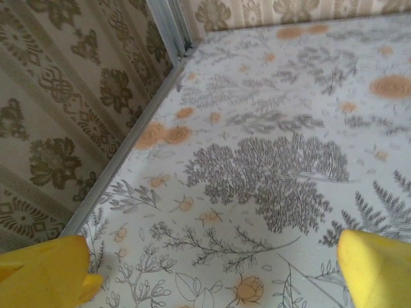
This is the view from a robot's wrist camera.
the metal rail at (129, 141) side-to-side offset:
left by 4.6 in
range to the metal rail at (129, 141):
14.4 in
